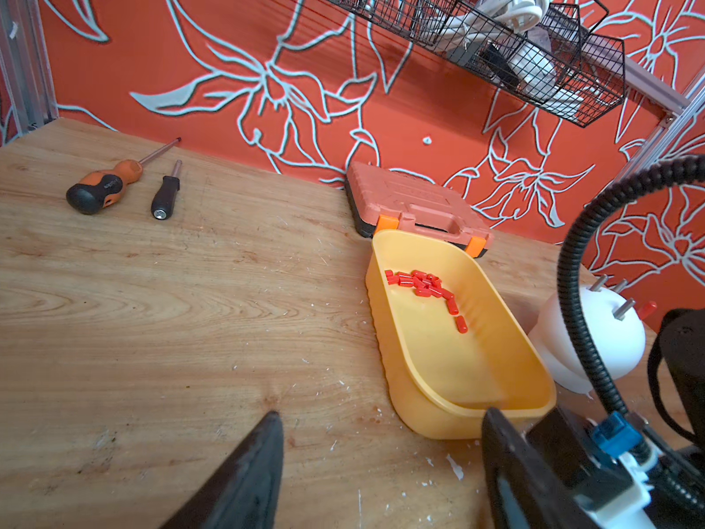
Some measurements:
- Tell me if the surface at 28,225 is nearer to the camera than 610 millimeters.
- Yes
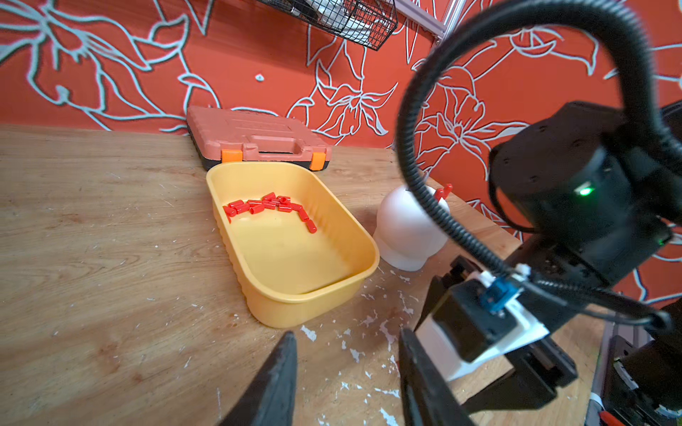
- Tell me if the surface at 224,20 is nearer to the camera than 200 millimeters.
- No
